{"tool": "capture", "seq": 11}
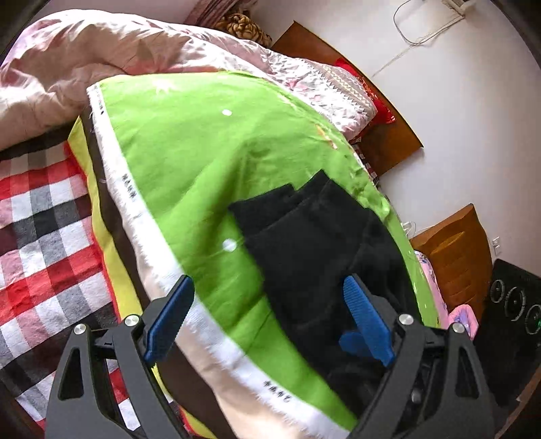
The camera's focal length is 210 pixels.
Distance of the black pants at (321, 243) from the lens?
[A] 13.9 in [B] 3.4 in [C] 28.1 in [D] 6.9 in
[D]
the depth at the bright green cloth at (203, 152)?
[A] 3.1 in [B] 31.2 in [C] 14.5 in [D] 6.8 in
[D]
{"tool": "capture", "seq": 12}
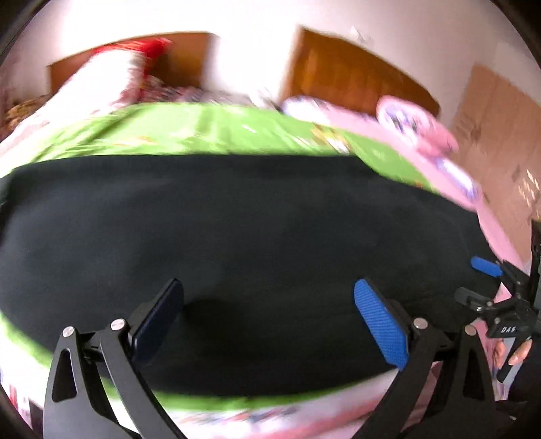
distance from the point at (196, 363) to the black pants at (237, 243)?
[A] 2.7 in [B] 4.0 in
[B]
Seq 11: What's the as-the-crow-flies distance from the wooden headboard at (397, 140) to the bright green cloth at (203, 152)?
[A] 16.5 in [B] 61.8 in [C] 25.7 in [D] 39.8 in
[B]
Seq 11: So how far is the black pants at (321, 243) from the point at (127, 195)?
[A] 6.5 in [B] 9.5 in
[A]
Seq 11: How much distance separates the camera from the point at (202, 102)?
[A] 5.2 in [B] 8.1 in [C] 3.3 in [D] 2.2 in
[B]
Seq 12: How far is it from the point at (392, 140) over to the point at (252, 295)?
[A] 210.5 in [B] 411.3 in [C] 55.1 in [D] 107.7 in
[C]
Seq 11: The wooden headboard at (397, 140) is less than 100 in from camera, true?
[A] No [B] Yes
[B]
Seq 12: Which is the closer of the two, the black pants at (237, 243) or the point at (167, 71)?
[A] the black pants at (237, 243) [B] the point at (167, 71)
[A]
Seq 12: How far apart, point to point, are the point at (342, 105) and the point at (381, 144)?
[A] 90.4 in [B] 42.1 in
[B]
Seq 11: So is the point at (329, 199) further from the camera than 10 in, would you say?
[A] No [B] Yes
[A]
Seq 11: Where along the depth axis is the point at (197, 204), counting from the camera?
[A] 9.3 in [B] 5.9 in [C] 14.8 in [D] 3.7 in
[B]
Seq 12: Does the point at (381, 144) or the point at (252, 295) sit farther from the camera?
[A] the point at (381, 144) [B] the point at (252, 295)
[A]
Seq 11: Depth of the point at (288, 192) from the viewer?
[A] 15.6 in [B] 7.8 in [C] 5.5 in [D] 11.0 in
[B]
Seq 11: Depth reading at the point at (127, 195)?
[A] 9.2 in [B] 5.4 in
[B]
